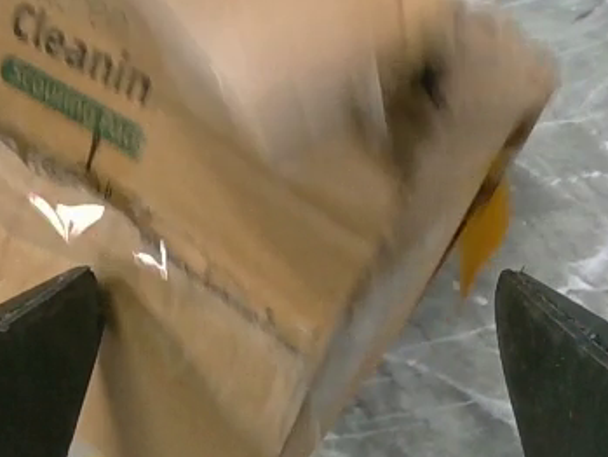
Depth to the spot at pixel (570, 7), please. That's 11.5in.
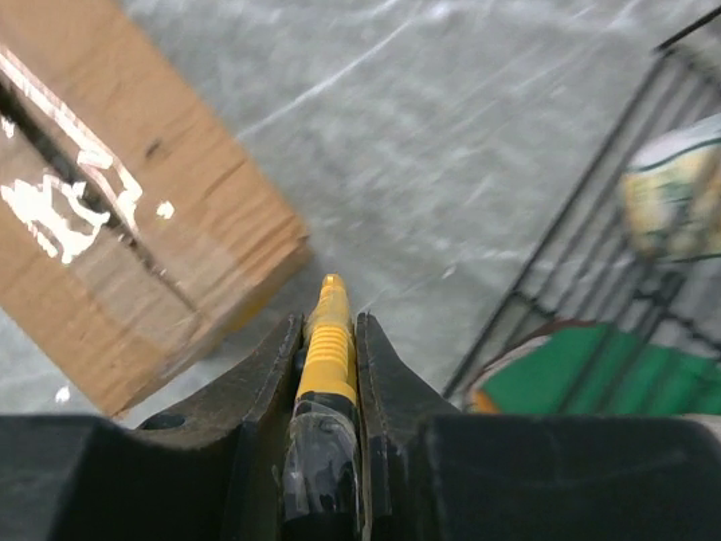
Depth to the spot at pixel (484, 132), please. That's 14.6in.
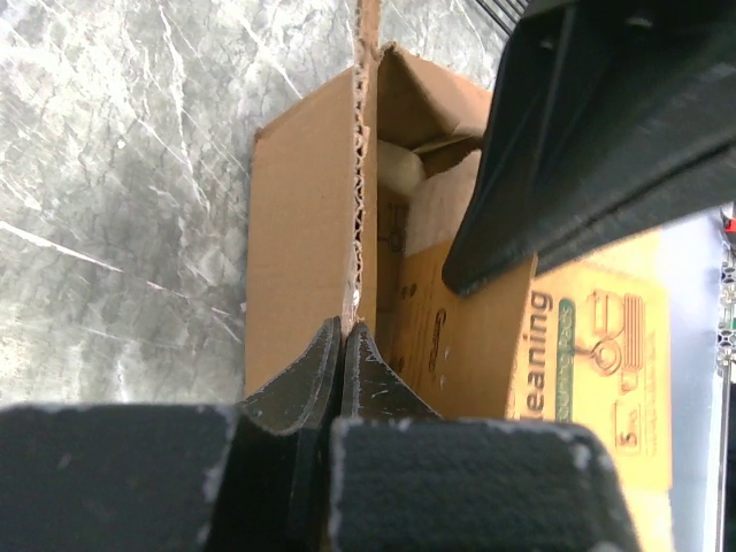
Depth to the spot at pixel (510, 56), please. That's 5.0in.
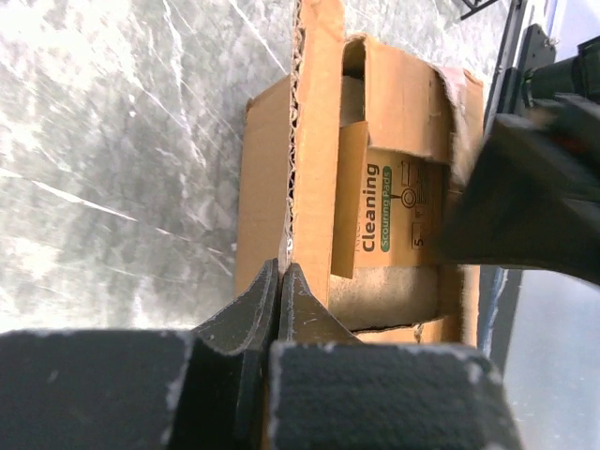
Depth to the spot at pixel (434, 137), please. That's 8.9in.
